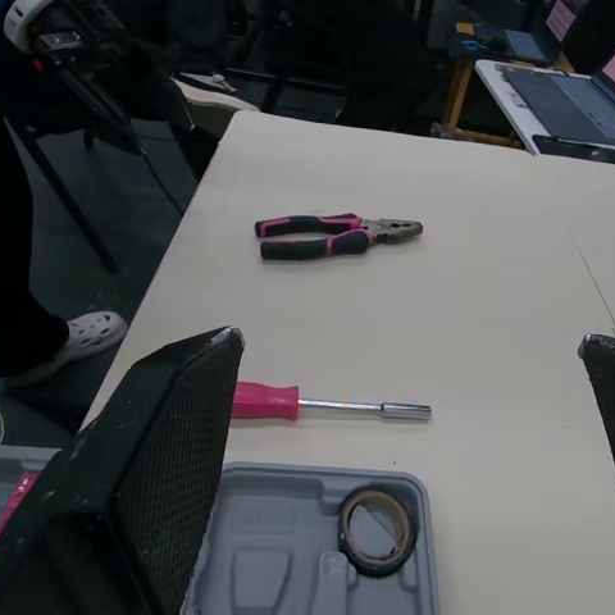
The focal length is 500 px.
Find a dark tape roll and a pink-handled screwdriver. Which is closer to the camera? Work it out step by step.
Dark tape roll: at (372, 566), depth ≈ 24.9 cm
Pink-handled screwdriver: at (255, 400), depth ≈ 31.0 cm
Comparison: 24.9 < 31.0
Answer: dark tape roll
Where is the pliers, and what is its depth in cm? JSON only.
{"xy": [352, 233], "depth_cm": 44.8}
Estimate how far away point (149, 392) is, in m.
0.069
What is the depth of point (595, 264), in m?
0.497
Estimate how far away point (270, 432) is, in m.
0.311
